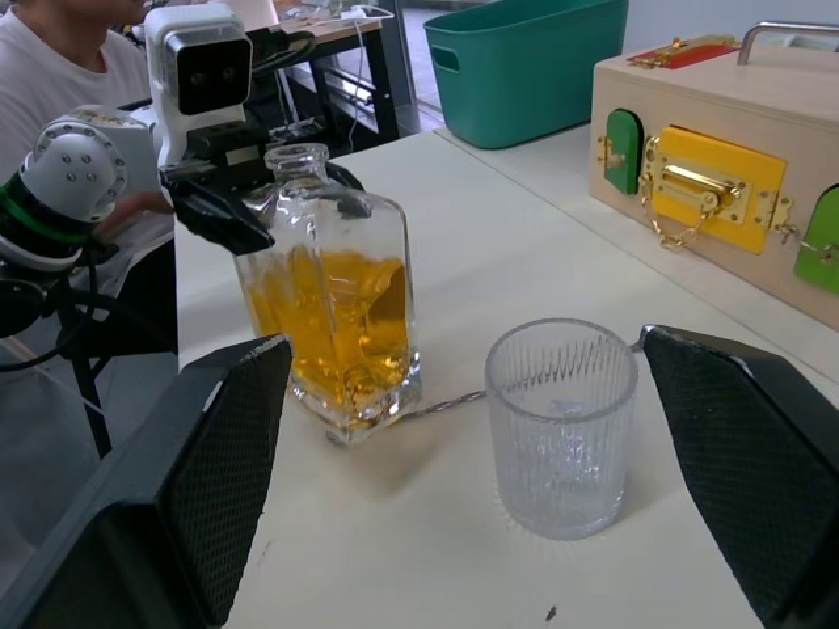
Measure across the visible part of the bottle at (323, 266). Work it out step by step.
Actual size: about 16.7 cm
Opposite edges: (312, 144), (339, 440)
Size in the image = sqrt((339 - 312)^2 + (440 - 144)^2) = 297 px
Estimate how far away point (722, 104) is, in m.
0.365
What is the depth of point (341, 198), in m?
0.241
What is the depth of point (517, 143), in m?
0.678
